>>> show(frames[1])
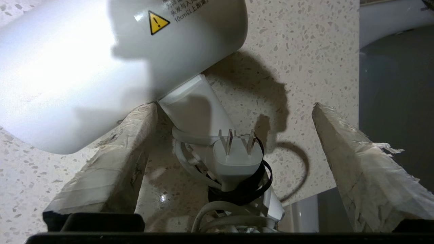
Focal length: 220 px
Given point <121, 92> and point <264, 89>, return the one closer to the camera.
point <121, 92>

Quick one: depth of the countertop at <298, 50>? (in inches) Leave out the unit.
7

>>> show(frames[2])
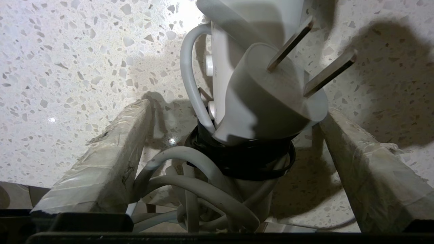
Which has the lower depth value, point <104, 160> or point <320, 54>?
point <104, 160>

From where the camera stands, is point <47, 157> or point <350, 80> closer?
point <350, 80>

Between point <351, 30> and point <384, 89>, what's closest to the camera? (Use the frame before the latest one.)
point <351, 30>

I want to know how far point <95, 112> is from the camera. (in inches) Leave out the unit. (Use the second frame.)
5

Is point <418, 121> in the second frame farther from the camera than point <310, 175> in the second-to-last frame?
No

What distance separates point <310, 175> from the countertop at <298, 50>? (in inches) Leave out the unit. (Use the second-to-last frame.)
5

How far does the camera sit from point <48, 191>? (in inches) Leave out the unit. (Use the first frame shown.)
6

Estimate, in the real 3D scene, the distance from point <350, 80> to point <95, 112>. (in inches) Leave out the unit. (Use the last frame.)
6

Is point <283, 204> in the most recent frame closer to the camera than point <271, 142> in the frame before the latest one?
Yes

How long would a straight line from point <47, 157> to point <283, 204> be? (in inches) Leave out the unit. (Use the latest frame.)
7

